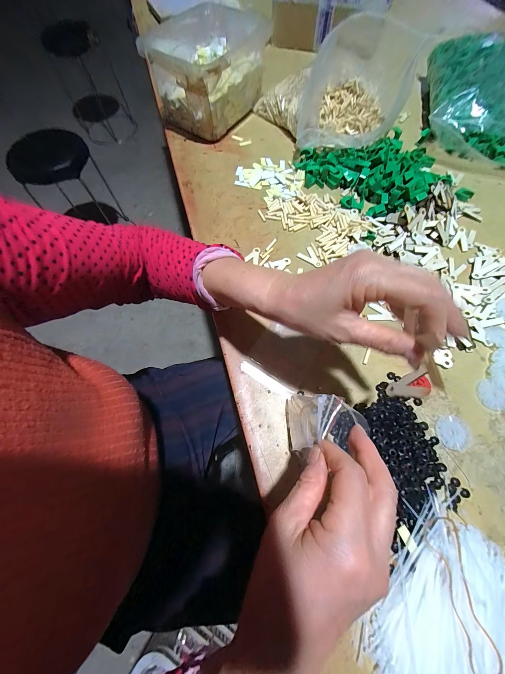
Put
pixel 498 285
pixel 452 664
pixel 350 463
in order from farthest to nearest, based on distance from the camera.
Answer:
pixel 498 285 → pixel 452 664 → pixel 350 463

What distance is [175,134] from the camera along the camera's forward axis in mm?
521

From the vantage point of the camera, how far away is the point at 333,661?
8.66 inches

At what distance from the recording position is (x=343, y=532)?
134 mm

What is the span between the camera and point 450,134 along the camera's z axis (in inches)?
17.99

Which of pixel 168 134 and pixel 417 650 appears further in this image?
pixel 168 134

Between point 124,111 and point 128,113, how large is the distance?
0.139 ft

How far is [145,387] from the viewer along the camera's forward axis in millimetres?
416

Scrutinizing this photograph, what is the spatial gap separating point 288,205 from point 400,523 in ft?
1.601

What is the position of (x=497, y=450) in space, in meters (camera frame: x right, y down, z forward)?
(0.300, 0.138, 0.293)

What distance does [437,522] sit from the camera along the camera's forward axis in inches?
10.12

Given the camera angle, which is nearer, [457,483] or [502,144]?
[457,483]

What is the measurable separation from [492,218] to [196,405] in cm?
63.5

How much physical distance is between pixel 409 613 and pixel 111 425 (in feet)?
1.111

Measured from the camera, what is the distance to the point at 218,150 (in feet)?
1.678

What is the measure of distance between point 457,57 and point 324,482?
0.836 m

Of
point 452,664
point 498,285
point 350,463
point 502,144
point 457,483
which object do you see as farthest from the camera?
point 502,144

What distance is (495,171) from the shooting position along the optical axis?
48.1 centimetres

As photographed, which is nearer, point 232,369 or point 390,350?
point 390,350

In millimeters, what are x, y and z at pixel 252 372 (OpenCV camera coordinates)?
(0, 49, 326)

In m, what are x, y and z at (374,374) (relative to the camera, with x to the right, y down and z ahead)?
(0.167, 0.051, 0.327)

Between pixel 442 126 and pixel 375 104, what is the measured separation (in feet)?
0.483

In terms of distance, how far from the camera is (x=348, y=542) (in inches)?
5.17
